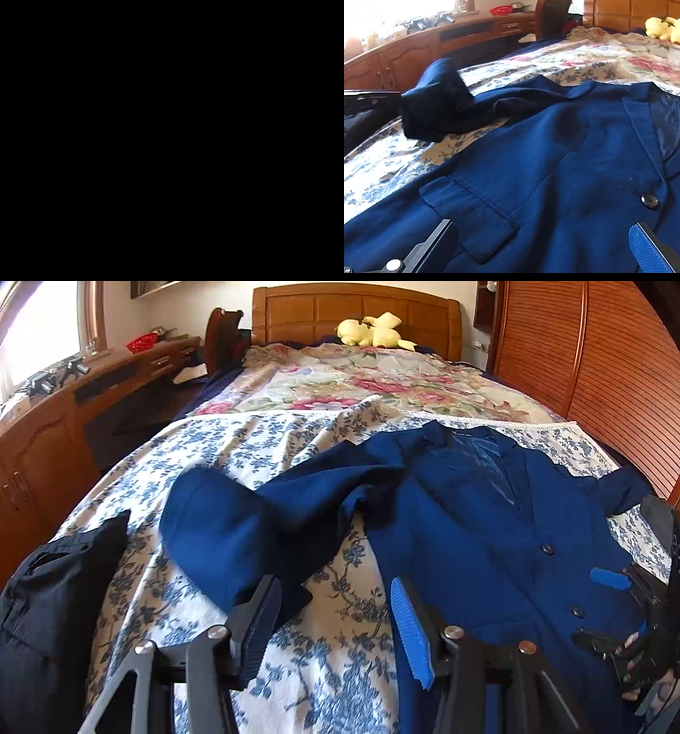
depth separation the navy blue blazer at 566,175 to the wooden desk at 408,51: 0.796 m.
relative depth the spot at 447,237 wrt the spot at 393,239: -0.056 m.
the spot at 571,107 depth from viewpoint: 0.337 m.
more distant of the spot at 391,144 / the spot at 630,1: The spot at 630,1.
